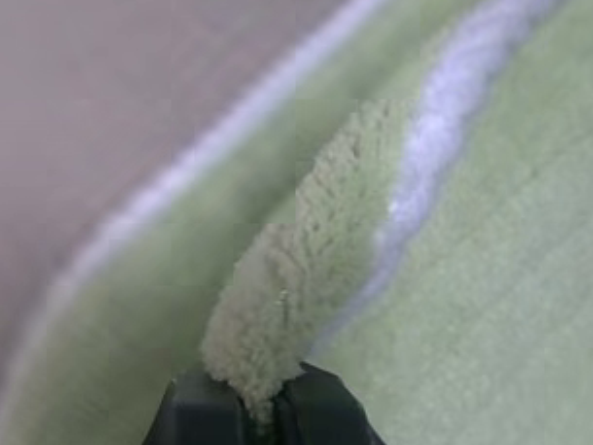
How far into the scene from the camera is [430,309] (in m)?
0.11

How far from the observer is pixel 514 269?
0.395 feet

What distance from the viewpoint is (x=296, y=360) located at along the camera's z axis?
3.13 inches

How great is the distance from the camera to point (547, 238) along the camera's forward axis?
4.94 inches

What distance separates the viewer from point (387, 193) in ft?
0.32

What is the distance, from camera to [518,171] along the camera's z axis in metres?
0.12

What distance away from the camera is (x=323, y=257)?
0.286 ft

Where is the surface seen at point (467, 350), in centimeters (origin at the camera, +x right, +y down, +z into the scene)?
(2.4, 1.9, 11.4)

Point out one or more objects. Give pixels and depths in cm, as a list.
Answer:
- towel (560, 241): 12.7 cm

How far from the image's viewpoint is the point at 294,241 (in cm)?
8.7

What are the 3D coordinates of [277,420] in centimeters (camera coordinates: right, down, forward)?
(-0.2, 2.0, 7.7)
